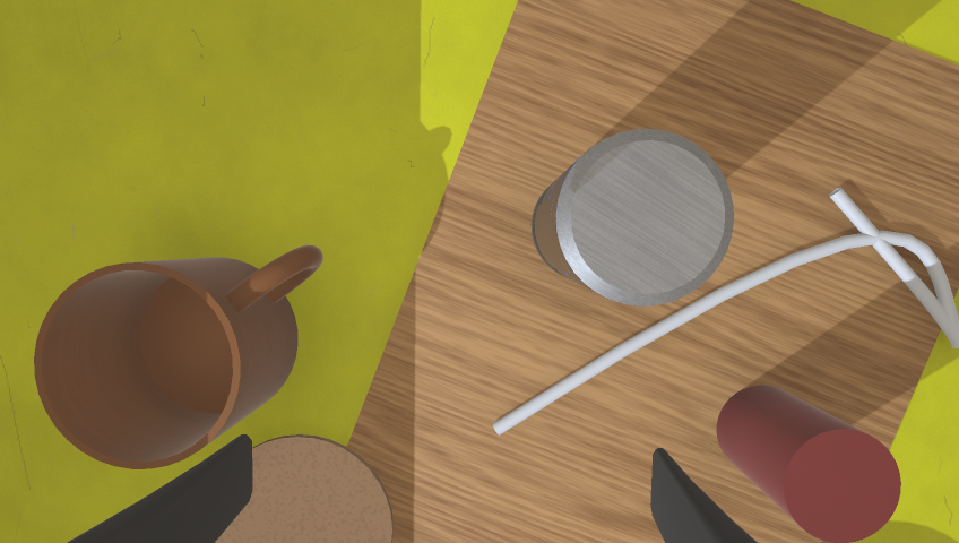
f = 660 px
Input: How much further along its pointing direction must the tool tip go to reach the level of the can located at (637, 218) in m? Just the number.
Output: 0.060
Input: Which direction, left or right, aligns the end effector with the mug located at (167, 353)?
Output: left
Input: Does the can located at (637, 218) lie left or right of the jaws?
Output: right
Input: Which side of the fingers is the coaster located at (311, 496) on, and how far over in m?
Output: left: 0.085
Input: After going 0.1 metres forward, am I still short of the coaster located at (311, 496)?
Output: yes
